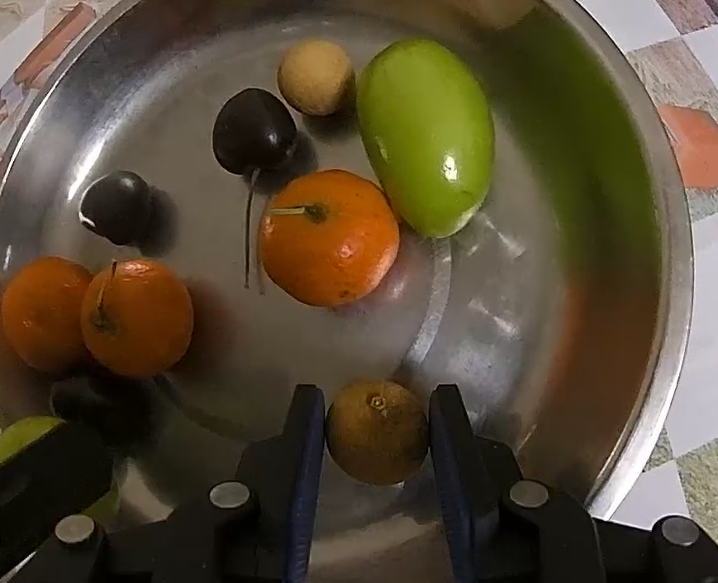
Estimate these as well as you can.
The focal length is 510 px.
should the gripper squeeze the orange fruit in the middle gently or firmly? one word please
gently
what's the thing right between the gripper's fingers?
a small round brown fruit
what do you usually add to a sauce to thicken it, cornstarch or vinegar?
cornstarch
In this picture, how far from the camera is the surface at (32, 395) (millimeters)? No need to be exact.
155mm
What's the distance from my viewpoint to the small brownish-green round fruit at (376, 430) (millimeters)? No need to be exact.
113mm
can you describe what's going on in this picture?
a black two-fingered gripper is reaching into a shiny metal bowl and has a small round brown fruit between its fingers. around it are some orange fruits, dark cherry-like ones, a tan round one and a big green one. the bowl sits on a patterned, checkered surface.
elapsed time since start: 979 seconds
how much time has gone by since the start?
979 seconds
